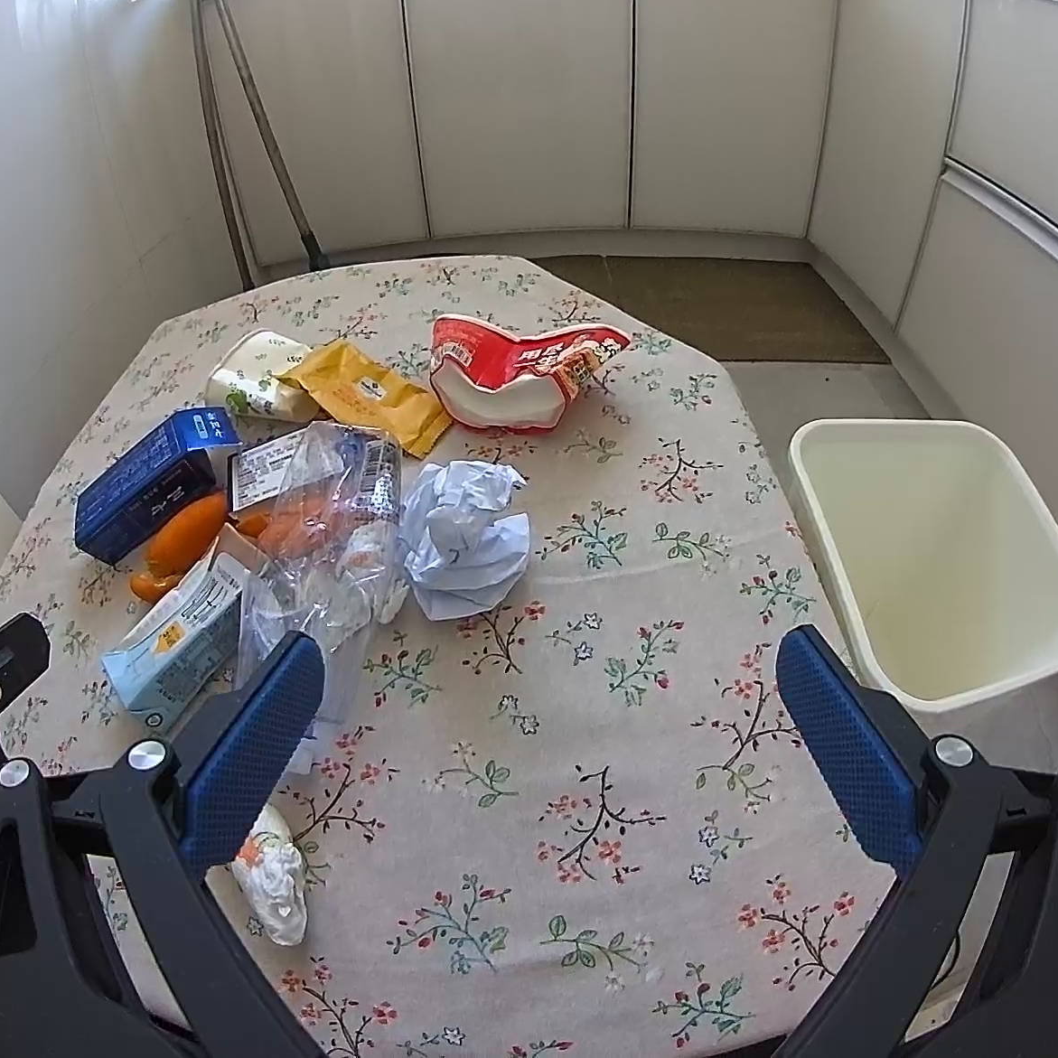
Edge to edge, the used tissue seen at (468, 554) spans 6.7 cm.
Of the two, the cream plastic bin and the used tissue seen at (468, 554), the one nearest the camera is the used tissue.
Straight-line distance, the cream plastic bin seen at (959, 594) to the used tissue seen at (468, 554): 44.7 cm.
